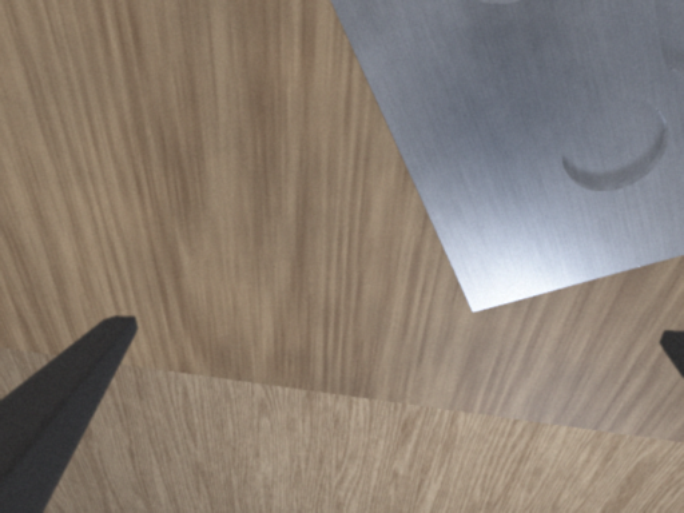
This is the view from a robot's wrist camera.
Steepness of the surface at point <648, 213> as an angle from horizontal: 0 degrees
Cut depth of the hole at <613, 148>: 0.4 cm
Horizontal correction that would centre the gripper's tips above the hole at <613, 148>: 7.9 cm
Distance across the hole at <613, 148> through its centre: 3.7 cm
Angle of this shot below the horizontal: 54 degrees
